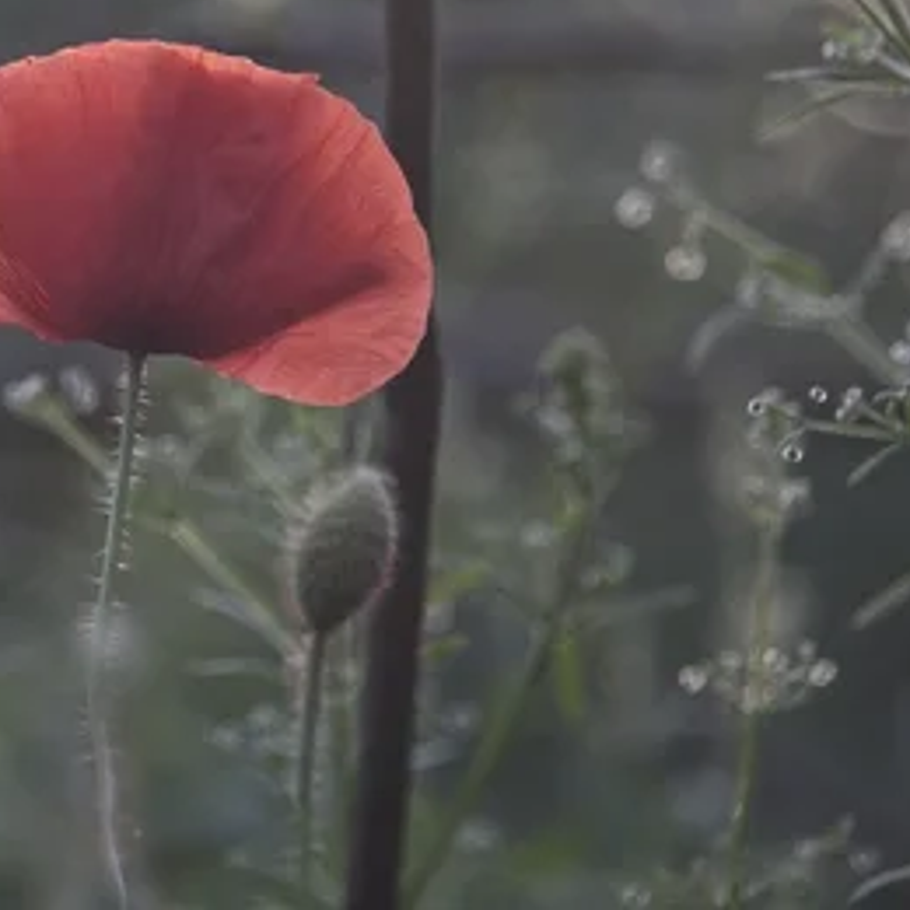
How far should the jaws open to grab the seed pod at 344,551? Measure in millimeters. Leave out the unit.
12
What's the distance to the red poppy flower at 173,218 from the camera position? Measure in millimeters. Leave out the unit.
437
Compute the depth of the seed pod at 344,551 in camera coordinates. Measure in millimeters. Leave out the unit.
418
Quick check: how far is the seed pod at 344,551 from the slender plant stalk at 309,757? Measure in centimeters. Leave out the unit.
2.5
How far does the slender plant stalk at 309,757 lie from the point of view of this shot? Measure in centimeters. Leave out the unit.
42.5
